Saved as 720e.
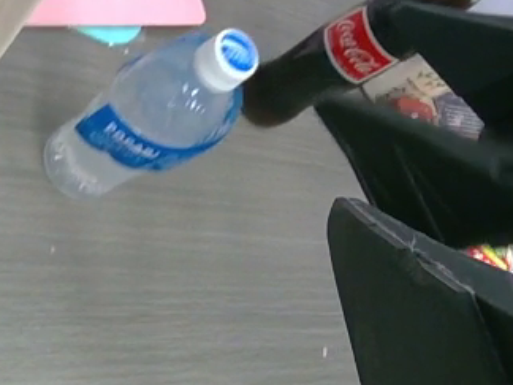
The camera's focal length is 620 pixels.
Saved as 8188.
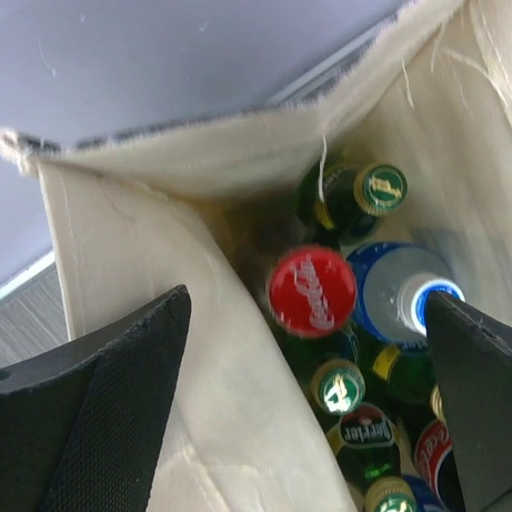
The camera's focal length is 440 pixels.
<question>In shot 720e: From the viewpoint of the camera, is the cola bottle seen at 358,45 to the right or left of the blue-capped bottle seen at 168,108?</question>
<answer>Right.</answer>
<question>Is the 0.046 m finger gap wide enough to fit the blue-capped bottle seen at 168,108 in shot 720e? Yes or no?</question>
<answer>No.</answer>
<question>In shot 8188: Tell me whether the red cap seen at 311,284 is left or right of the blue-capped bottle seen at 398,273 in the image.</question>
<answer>Left.</answer>
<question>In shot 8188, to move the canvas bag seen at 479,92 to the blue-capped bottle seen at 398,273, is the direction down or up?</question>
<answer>Down.</answer>
